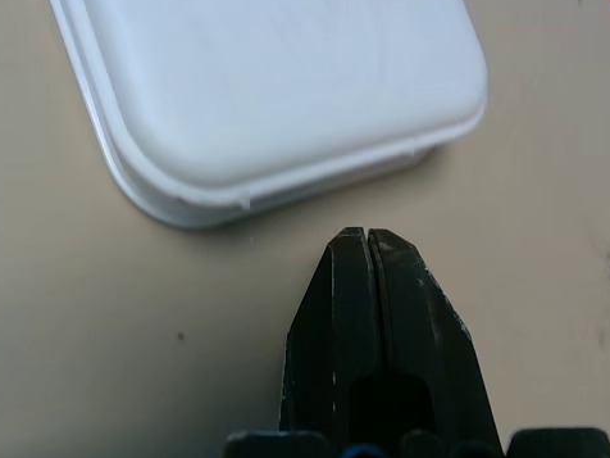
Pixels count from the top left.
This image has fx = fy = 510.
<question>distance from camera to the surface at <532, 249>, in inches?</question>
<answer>6.0 in</answer>
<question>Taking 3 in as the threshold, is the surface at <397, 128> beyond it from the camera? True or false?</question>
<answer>true</answer>
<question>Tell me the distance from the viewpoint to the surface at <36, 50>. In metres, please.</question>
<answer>0.105 m</answer>
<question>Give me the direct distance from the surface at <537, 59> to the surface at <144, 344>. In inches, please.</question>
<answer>6.1 in</answer>
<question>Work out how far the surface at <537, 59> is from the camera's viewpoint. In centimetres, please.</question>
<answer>16.9 cm</answer>
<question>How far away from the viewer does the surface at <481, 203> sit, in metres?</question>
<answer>0.147 m</answer>
